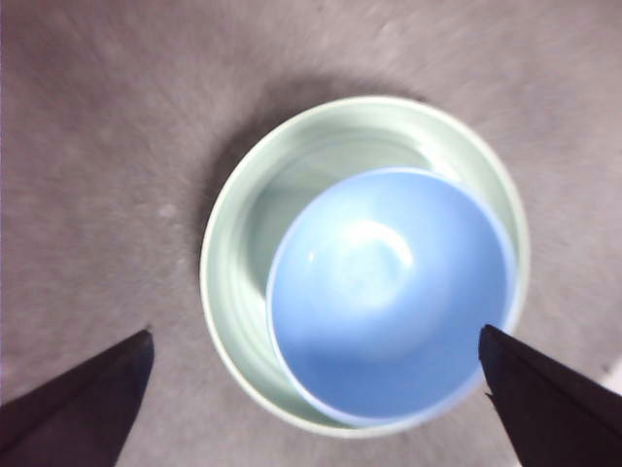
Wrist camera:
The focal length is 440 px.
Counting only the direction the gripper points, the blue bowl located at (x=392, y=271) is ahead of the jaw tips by 6.0 in.
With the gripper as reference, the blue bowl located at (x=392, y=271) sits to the right.
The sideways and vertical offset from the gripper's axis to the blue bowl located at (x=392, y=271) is 1.8 in right and 2.0 in down.
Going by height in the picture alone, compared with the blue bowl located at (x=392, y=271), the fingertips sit lower.
